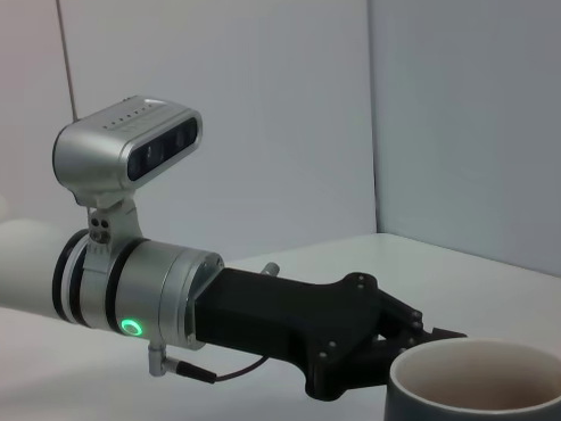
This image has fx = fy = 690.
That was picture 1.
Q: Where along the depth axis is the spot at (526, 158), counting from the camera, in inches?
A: approximately 28.5 inches
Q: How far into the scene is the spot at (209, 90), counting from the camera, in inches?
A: approximately 33.7 inches
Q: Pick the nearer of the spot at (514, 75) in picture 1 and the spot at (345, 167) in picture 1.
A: the spot at (514, 75) in picture 1
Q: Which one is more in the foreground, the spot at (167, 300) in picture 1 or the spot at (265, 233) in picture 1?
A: the spot at (167, 300) in picture 1
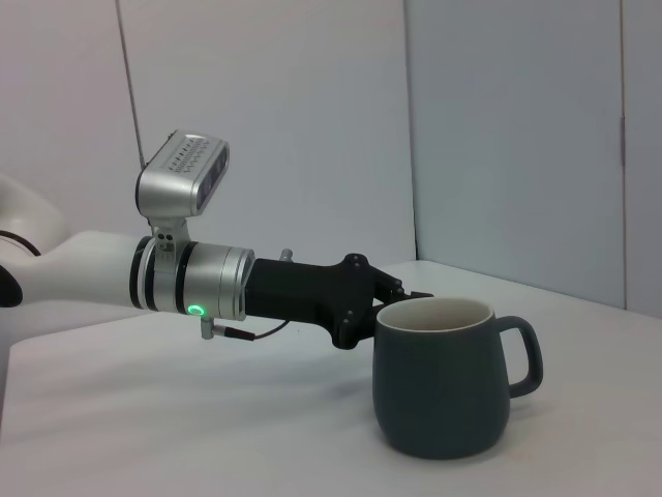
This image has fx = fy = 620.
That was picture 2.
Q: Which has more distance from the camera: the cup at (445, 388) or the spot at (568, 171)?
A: the spot at (568, 171)
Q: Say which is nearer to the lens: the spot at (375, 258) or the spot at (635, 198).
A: the spot at (635, 198)
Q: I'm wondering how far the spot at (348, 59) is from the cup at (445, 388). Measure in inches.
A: approximately 24.2 inches
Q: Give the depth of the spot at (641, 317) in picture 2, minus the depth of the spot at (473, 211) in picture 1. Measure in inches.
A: -6.7 inches
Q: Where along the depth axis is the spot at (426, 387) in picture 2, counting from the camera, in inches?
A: approximately 15.8 inches
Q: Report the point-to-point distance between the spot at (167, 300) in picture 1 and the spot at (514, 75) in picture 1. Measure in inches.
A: approximately 19.2 inches
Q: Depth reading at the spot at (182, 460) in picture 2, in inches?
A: approximately 17.1 inches
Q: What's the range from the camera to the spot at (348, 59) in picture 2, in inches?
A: approximately 35.2 inches
